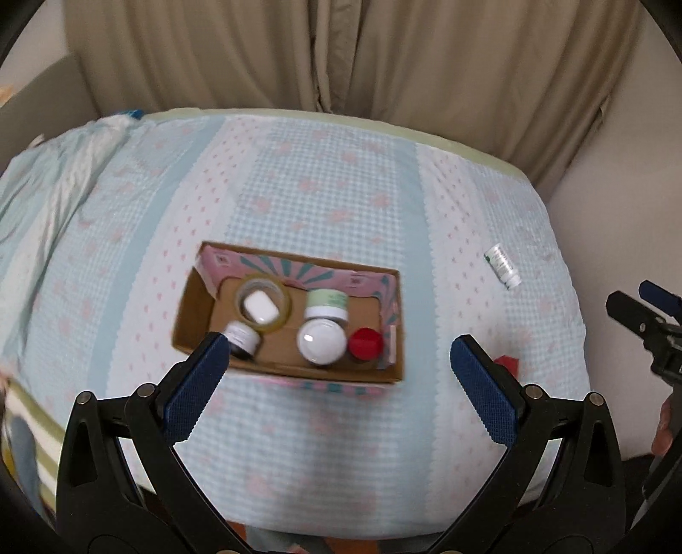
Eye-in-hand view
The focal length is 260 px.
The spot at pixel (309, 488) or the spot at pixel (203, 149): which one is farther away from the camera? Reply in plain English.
Between the spot at pixel (203, 149) and the spot at pixel (309, 488), the one that lies farther from the camera is the spot at pixel (203, 149).
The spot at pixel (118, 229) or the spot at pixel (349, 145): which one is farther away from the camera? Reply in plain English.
Between the spot at pixel (349, 145) and the spot at pixel (118, 229), the one that lies farther from the camera is the spot at pixel (349, 145).
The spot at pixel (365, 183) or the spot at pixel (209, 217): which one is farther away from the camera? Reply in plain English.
Between the spot at pixel (209, 217) and the spot at pixel (365, 183), the one that lies farther from the camera is the spot at pixel (365, 183).
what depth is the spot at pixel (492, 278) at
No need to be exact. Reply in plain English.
The spot at pixel (492, 278) is at a depth of 22 inches.
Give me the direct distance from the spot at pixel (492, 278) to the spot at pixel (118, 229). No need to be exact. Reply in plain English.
The estimated distance from the spot at pixel (118, 229) to the spot at pixel (492, 278) is 37 inches.
